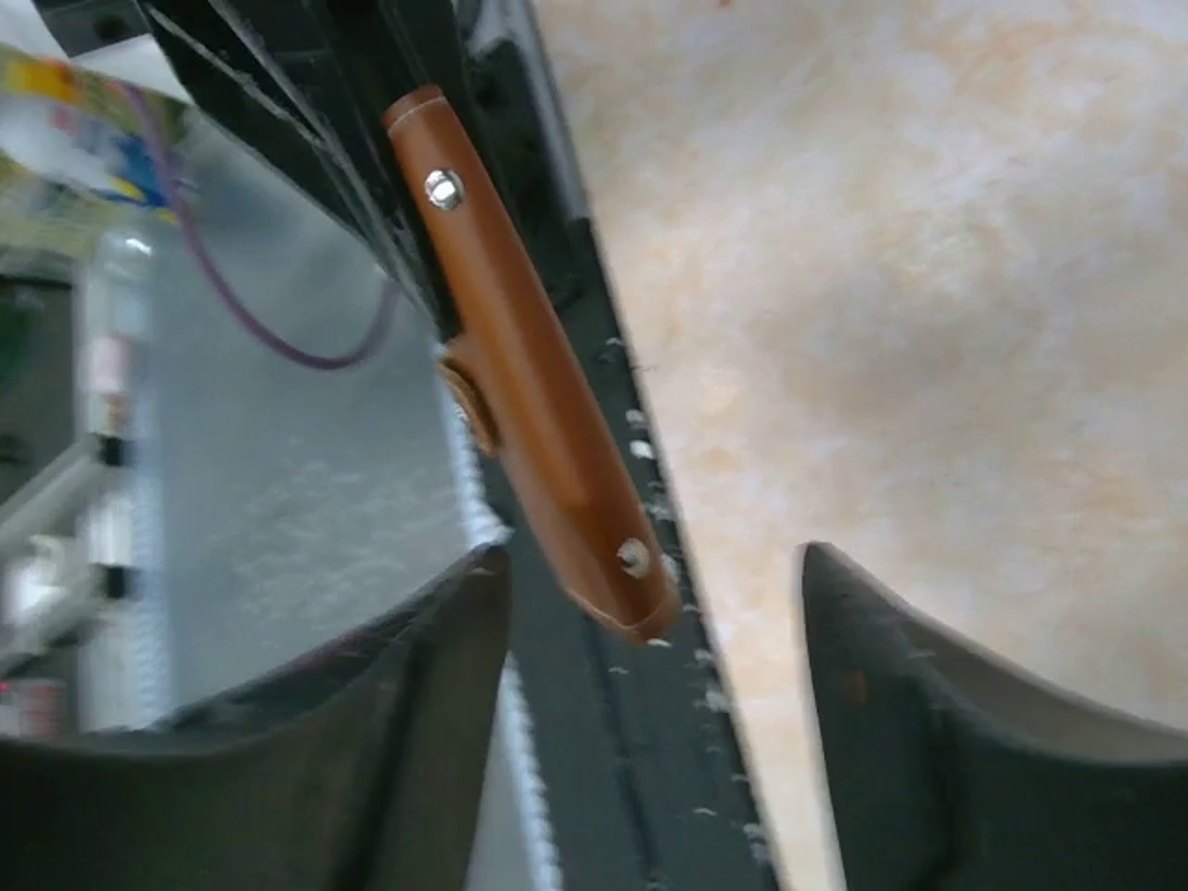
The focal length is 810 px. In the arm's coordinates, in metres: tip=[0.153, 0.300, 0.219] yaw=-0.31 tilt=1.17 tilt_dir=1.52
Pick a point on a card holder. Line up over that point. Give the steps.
Card holder: pixel (529, 392)
Where the gripper would land: (654, 561)
Offset right in the image ~ -0.011 m
Offset up in the image ~ 0.028 m
Image right, in the arm's axes = (cos(yaw), sin(yaw)) = (cos(-0.31), sin(-0.31)) = (0.952, -0.305)
Image up, in the arm's axes = (-sin(yaw), cos(yaw)) = (0.305, 0.952)
Move = offset right * image right + offset up * image up = -0.011 * (0.952, -0.305) + 0.028 * (0.305, 0.952) = (-0.002, 0.030) m
Goal = tip + move = (0.153, 0.300) + (-0.002, 0.030) = (0.151, 0.330) m
Distance to move = sqrt((-0.002)**2 + 0.030**2) = 0.030 m
Already lined up (within 0.02 m)? 0.030 >= 0.02, so no
